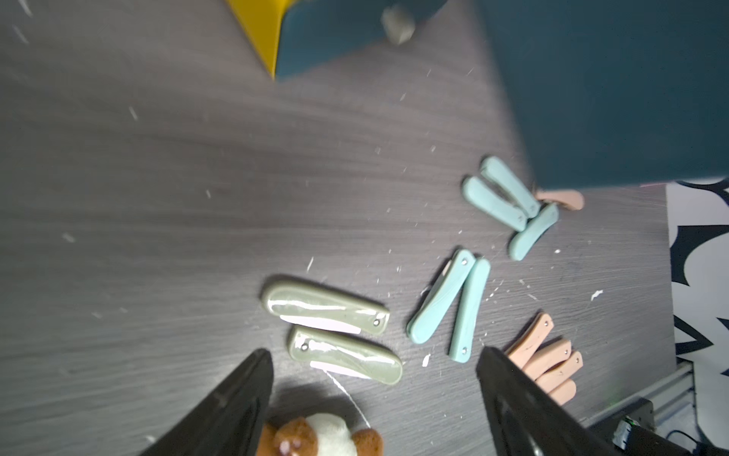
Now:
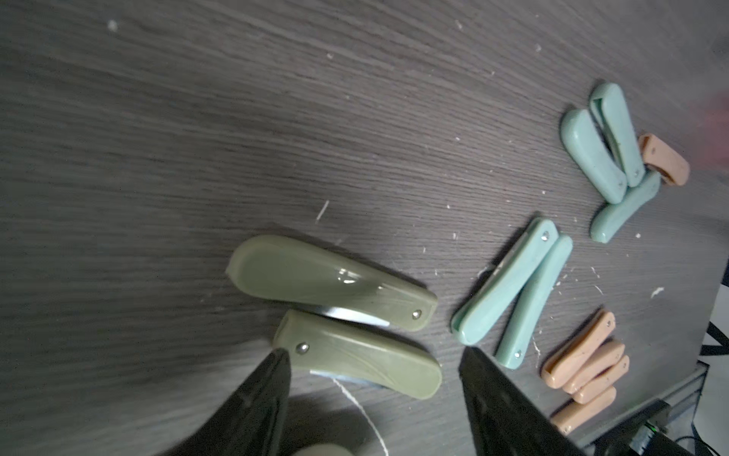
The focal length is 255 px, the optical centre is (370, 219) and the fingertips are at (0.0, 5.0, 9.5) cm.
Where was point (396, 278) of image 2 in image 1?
[361, 300]
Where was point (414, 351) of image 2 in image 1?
[380, 349]
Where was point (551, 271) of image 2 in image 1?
[476, 286]
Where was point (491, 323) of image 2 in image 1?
[434, 328]
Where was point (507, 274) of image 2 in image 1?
[439, 291]
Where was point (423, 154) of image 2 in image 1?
[367, 223]
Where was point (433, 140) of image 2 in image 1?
[372, 215]
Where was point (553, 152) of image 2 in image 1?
[460, 205]
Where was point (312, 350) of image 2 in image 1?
[310, 350]
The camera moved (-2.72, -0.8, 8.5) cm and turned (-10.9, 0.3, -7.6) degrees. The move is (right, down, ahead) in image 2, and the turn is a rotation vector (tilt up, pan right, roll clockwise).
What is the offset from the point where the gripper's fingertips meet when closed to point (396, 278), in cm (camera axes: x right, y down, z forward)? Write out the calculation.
Match in image 1: (361, 300)
Lens distortion: small
Without the rotation = (361, 300) rotated by (10.9, -0.3, 7.6) degrees = (353, 247)
Disparity in x = 353 - 396 = -43 px
Pixels from centre = 353 - 370 = -17 px
Depth = (focal length * move right - pixels from centre * move ahead) / disparity = (255 * (-2.72) - (-17) * 8.5) / (-43) = (-693.6 - (-144.5)) / (-43) = -549.1 / (-43) = 12.8 cm
Right of the camera ≈ 1.3 cm
Down from the camera ≈ 2.8 cm
Offset = (right, down, depth) - fingertips = (1.3, 2.8, 12.8) - (0.0, 5.0, 9.5) = (1.3, -2.2, 3.3) cm
Is that point where the fingertips would close? no
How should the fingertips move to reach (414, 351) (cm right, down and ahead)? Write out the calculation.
Match in image 1: (380, 349)
Lens distortion: small
Without the rotation = (380, 349) rotated by (10.9, -0.3, 7.6) degrees = (365, 293)
Disparity in y = 293 - 351 = -58 px
Pixels from centre = 293 - 219 = 74 px
Depth = (focal length * move down - pixels from centre * move ahead) / disparity = (255 * (-0.8) - 74 * 8.5) / (-58) = (-204 - 629) / (-58) = -833 / (-58) = 14.4 cm
Right of the camera ≈ 2.5 cm
Down from the camera ≈ 7.0 cm
Offset = (right, down, depth) - fingertips = (2.5, 7.0, 14.4) - (0.0, 5.0, 9.5) = (2.5, 2.0, 4.9) cm
Is that point where the fingertips would close? no
